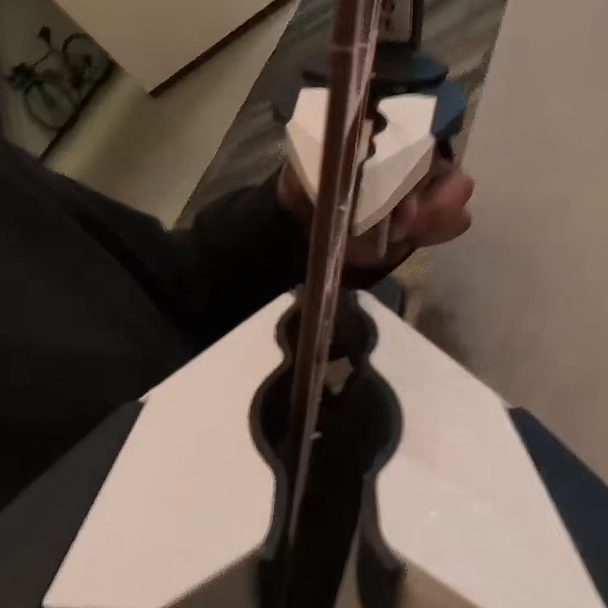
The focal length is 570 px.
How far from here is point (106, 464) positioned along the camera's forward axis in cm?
8.2

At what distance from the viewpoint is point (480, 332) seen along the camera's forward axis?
332mm

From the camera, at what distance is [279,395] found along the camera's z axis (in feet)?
0.336

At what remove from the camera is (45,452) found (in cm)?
28.8

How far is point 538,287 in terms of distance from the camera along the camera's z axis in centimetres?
32.3

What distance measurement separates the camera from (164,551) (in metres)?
0.069

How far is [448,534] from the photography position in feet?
0.228

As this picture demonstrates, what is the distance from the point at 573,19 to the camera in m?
0.460
